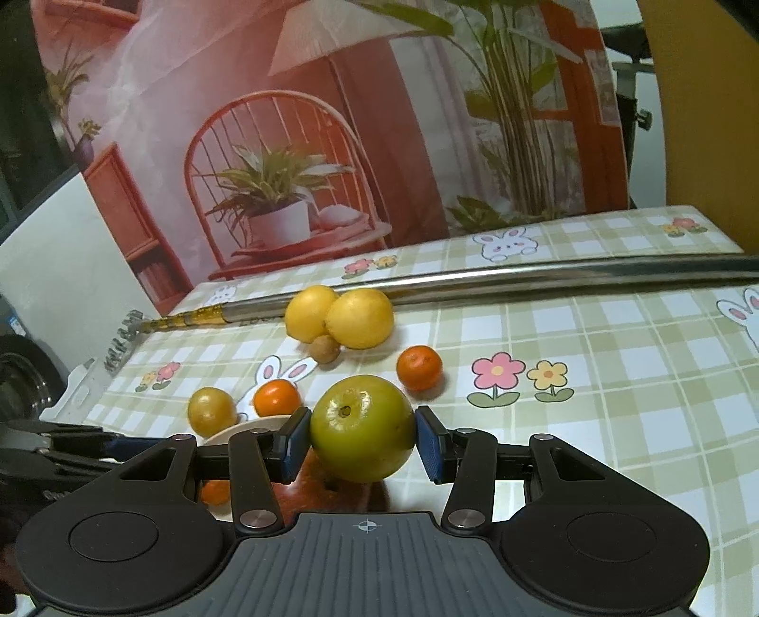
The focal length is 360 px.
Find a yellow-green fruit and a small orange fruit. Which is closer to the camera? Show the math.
Yellow-green fruit: pixel (359, 320), depth ≈ 30.5 cm
Small orange fruit: pixel (420, 365), depth ≈ 25.6 cm
Comparison: 25.6 < 30.5
Answer: small orange fruit
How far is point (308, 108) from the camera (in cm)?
55.1
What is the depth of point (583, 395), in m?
0.208
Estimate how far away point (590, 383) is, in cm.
21.2
